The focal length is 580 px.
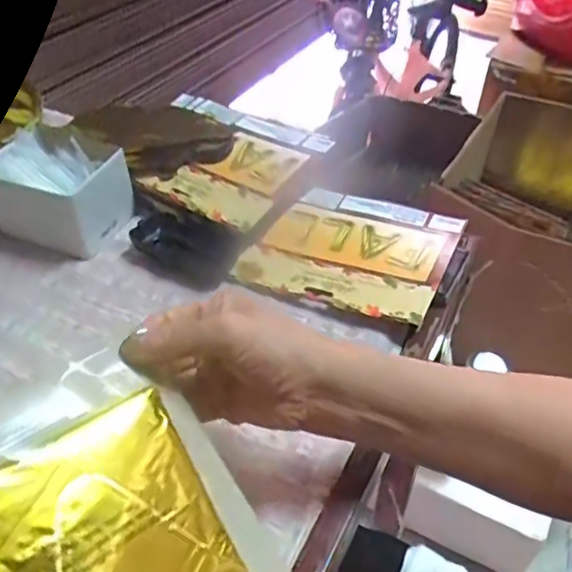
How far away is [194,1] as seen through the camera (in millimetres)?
1560

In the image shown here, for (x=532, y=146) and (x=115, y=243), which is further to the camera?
(x=532, y=146)

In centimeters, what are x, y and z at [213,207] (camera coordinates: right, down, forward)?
(-7.3, -7.8, 57.3)

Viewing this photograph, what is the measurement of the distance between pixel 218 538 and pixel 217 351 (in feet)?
0.334

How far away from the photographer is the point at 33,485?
0.943ft

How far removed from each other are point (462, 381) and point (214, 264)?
0.940ft

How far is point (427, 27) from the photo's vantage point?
1.855 m

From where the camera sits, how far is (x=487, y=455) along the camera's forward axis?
0.346 meters

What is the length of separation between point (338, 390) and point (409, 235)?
273mm

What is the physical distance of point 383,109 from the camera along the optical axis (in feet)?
4.642

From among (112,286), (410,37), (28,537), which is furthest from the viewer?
(410,37)

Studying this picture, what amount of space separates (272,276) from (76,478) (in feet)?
0.946

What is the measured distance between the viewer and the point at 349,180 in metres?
1.564

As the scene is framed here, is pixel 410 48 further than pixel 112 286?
Yes

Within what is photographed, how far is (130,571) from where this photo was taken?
0.285 metres

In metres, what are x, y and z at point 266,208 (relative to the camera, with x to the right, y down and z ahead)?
(-0.020, -0.078, 0.577)

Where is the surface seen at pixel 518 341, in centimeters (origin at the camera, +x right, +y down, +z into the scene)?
(40.6, 9.6, 101.1)

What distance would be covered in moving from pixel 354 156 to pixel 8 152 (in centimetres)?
107.0

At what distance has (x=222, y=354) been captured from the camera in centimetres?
32.7

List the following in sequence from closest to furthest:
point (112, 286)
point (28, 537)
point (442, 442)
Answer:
point (28, 537)
point (442, 442)
point (112, 286)

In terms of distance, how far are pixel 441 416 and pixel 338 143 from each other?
48.75 inches

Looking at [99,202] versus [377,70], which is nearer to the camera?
[99,202]

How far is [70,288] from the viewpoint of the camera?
0.547m
